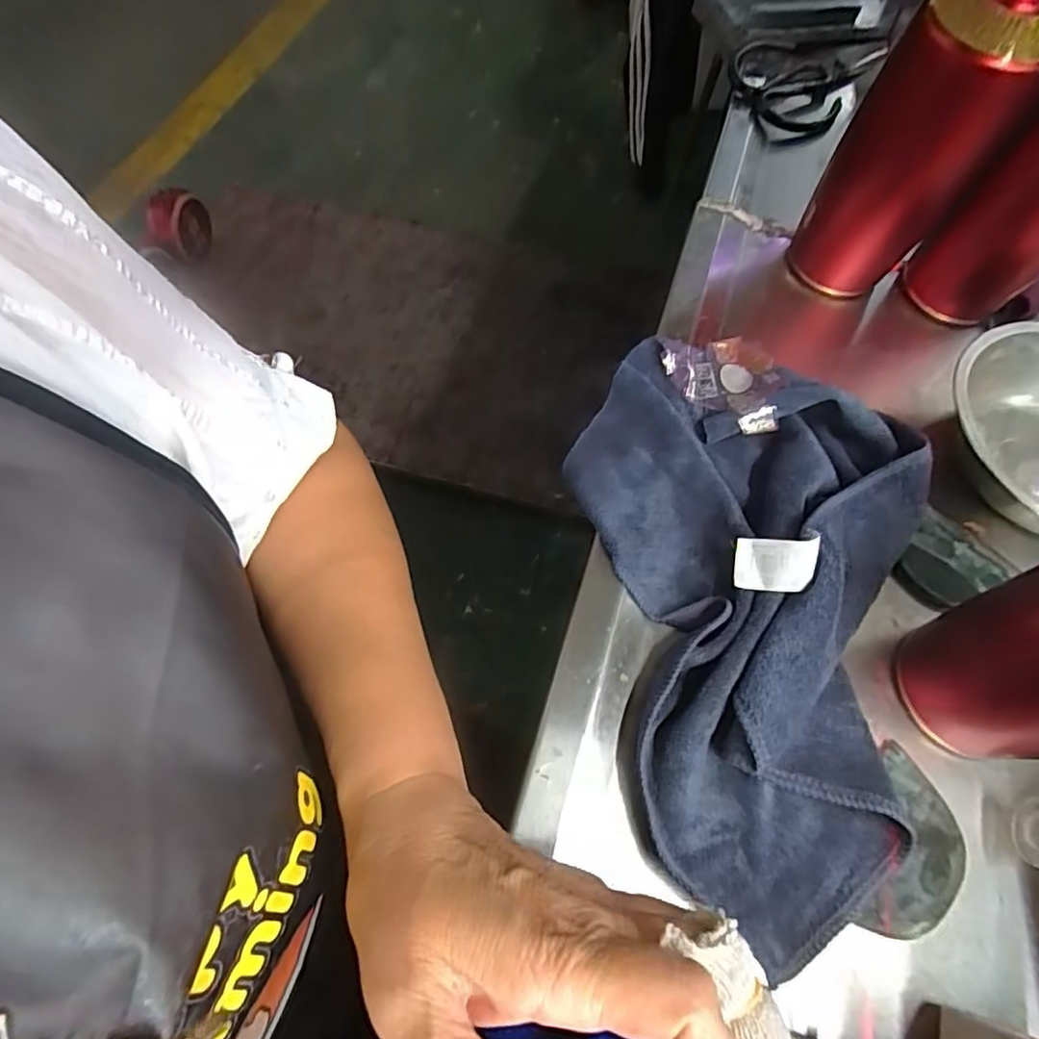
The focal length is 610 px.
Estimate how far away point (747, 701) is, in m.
0.312
